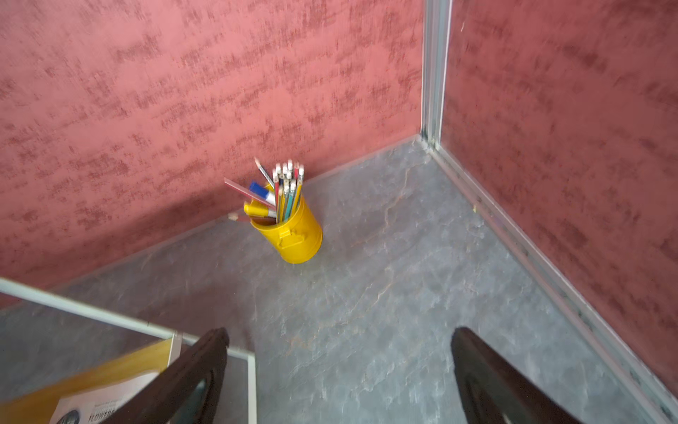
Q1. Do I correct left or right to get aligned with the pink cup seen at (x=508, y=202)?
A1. no pink cup in this image

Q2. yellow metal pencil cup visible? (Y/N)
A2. Y

